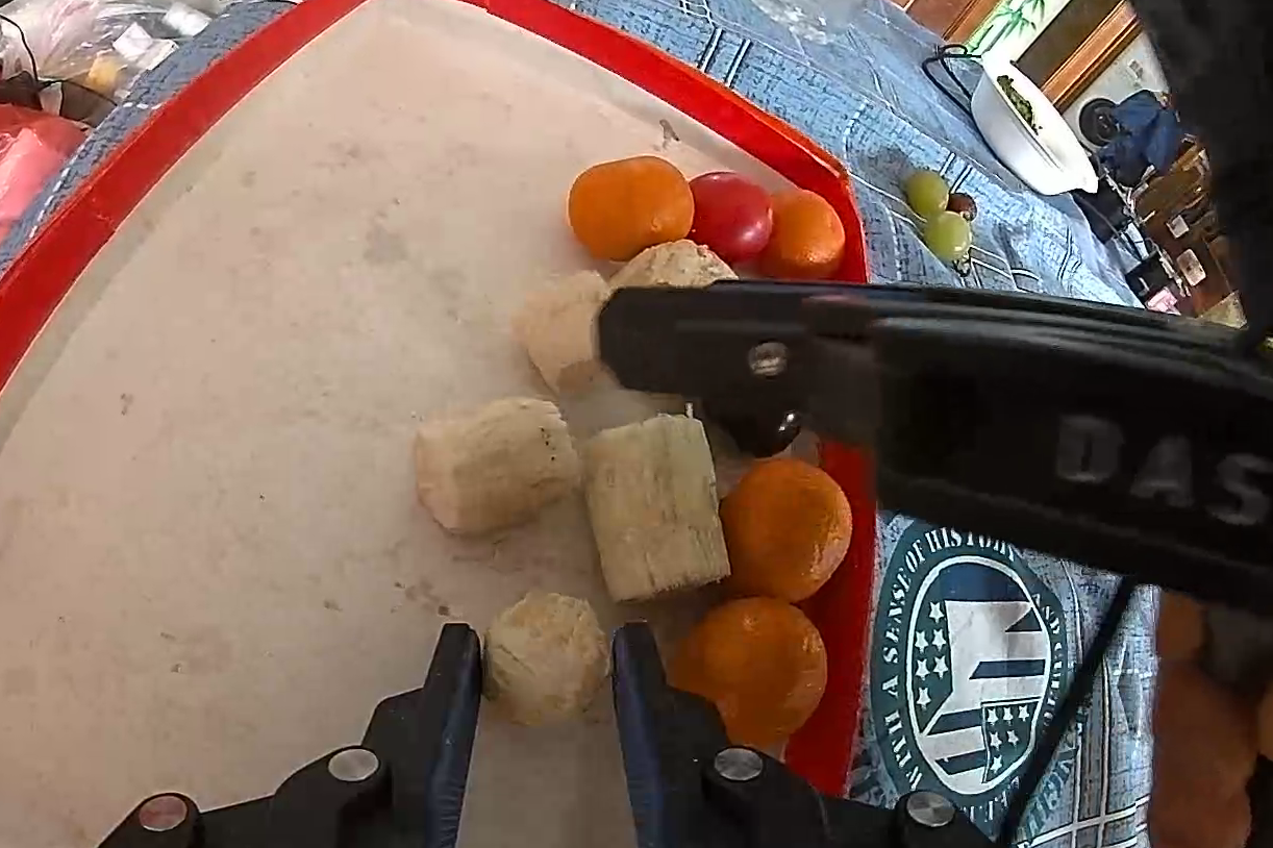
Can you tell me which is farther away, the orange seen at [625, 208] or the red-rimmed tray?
red-rimmed tray

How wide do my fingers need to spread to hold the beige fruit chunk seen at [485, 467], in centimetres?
3.3

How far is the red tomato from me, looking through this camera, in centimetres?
17.6

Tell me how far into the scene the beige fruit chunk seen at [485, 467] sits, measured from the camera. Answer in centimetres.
12.4

